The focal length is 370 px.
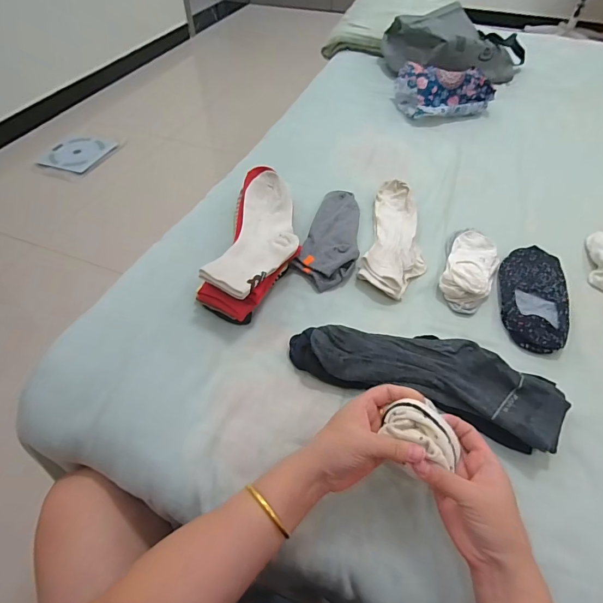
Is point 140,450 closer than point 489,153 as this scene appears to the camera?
Yes

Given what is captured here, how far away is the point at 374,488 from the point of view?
38.5 cm

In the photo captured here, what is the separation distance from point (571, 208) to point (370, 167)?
0.381 m

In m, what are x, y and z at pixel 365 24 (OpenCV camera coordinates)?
(0.196, -0.856, 1.148)

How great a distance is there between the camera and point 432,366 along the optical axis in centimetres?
45.0

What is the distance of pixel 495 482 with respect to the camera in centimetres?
31.4

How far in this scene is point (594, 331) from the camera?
51.8cm

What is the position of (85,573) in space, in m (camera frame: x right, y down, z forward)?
(-0.210, 0.265, 0.363)

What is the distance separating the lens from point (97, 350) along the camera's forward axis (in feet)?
1.525

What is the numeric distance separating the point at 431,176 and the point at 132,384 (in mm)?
654

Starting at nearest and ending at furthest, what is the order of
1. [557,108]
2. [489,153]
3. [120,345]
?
[120,345]
[489,153]
[557,108]

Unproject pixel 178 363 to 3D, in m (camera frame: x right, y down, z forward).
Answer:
(-0.154, 0.078, 0.465)

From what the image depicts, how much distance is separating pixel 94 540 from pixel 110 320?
25.3 centimetres

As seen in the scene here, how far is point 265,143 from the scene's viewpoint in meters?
0.829

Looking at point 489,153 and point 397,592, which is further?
point 489,153

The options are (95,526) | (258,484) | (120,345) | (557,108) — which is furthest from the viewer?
(557,108)

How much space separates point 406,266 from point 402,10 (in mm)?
1074

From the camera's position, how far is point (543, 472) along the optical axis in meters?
0.405

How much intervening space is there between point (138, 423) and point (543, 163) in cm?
88.9

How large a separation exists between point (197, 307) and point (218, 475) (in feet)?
0.750

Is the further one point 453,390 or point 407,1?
point 407,1

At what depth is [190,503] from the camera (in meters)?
0.380

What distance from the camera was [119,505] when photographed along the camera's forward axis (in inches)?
15.95
